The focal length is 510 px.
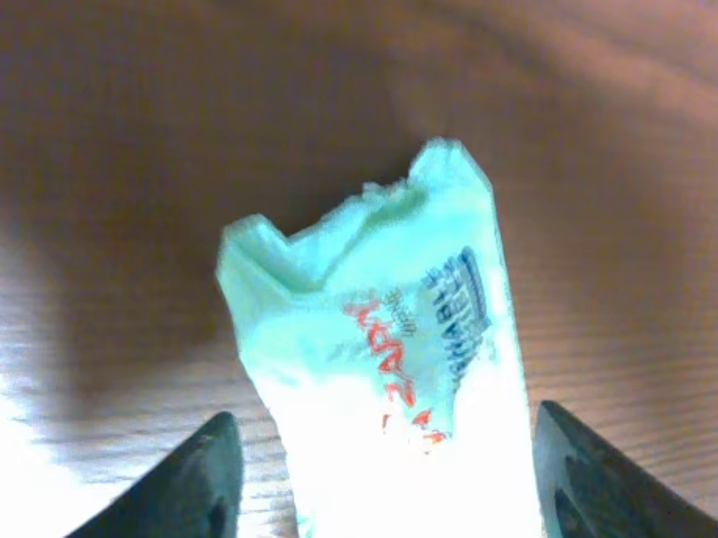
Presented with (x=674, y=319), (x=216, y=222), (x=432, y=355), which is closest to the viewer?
(x=432, y=355)

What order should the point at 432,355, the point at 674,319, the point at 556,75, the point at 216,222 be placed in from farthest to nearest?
the point at 674,319 > the point at 556,75 > the point at 216,222 > the point at 432,355

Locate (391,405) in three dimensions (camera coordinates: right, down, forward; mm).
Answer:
(7, 27, 102)

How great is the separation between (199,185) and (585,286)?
0.129 metres

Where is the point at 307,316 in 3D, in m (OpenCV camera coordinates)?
(-0.010, 0.009, 0.097)

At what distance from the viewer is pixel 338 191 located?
13.4cm

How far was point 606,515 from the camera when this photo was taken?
0.063 m

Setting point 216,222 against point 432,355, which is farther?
point 216,222

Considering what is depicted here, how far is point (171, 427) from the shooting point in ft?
0.399

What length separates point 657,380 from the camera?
188 mm

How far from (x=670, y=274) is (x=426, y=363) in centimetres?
13.8

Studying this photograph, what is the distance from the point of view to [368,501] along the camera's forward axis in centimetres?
10.9

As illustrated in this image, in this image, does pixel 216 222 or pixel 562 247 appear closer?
pixel 216 222

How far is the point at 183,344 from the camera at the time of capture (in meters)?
0.122

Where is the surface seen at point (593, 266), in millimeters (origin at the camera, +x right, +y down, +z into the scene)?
(81, -1, 172)

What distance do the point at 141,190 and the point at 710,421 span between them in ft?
0.748

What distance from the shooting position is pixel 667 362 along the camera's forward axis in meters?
0.190

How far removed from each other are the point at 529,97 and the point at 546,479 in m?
0.117

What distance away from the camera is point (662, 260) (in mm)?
186

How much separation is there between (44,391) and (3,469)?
18 mm

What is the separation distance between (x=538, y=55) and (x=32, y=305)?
0.155 meters

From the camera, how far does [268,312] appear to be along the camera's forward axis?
0.319 feet
